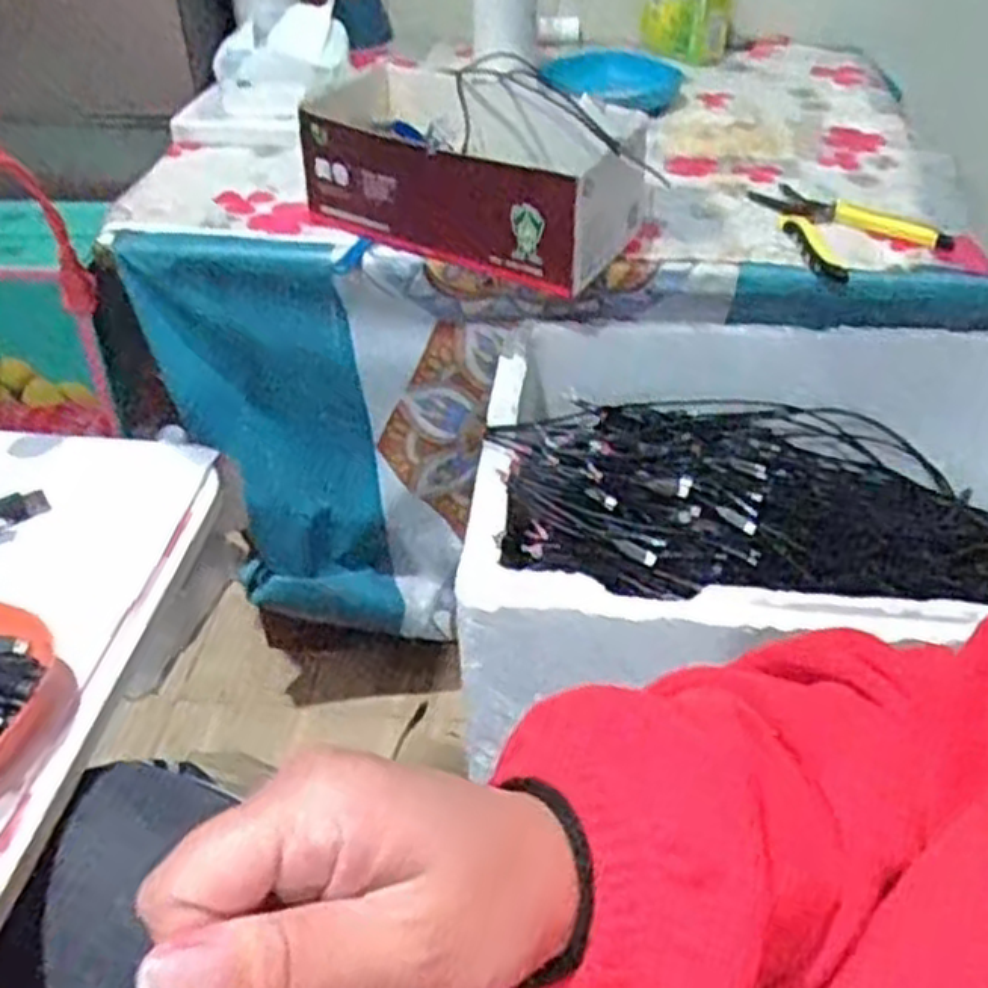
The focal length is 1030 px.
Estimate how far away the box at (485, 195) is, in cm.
81.1
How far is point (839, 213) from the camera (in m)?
0.826
